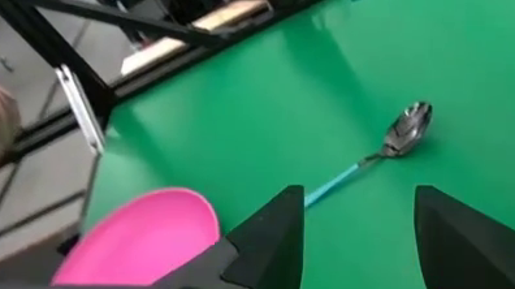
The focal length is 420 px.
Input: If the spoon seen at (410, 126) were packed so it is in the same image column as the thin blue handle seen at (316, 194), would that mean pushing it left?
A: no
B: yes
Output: B
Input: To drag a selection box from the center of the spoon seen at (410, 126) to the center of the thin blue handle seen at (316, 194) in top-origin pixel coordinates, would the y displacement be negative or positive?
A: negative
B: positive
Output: B
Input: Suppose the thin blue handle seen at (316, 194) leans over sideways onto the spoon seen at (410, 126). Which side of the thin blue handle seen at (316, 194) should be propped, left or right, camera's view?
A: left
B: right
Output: B
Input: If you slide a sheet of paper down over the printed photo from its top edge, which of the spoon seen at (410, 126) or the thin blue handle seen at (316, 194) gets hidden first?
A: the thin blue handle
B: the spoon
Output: B
